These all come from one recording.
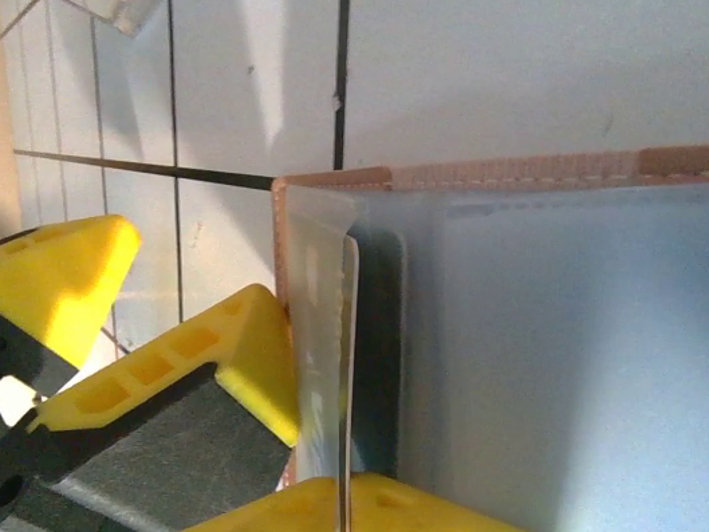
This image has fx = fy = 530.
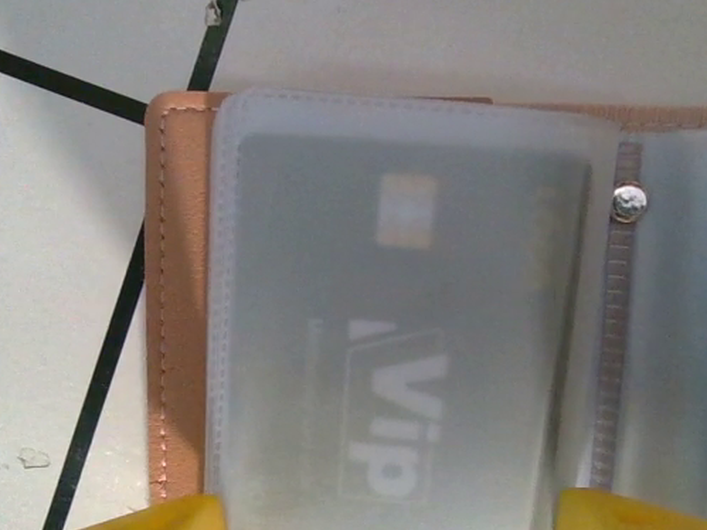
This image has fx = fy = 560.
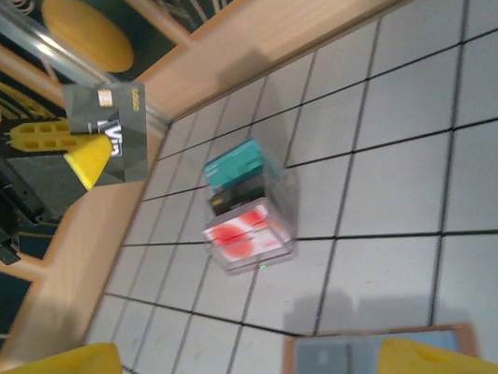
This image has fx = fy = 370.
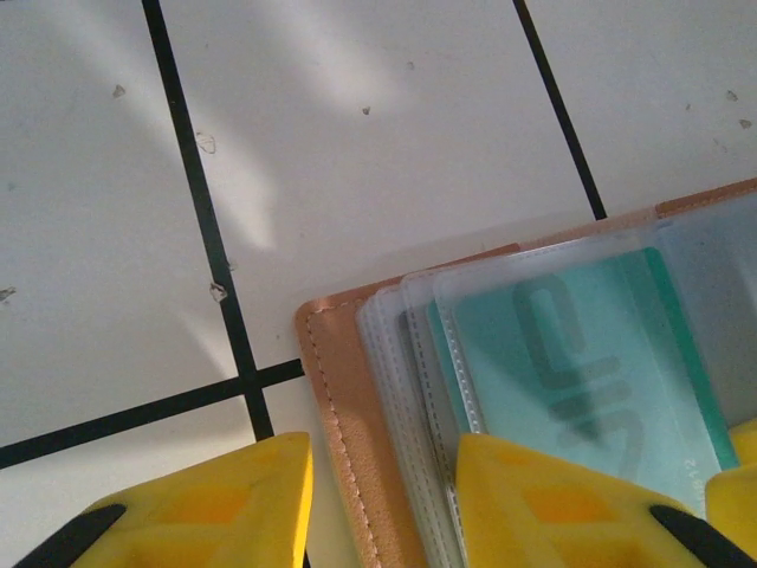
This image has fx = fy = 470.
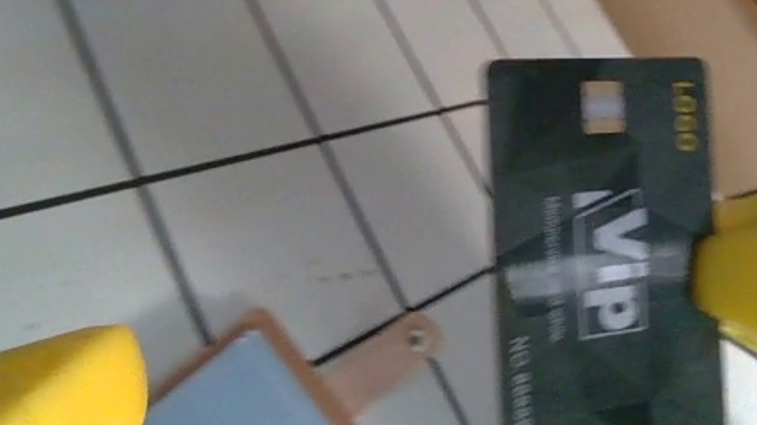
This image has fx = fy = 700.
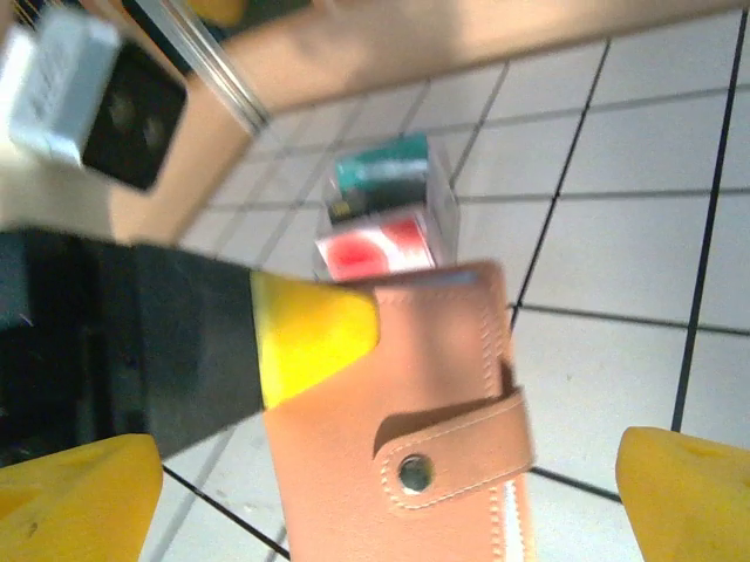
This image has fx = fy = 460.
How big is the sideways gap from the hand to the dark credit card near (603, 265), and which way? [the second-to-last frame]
To be in line with the dark credit card near (603, 265), the fingertips should slide 31 millimeters to the right.

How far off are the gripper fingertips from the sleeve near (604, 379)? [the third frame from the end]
Distance from the fingertips to the sleeve near (604, 379): 53 millimeters.

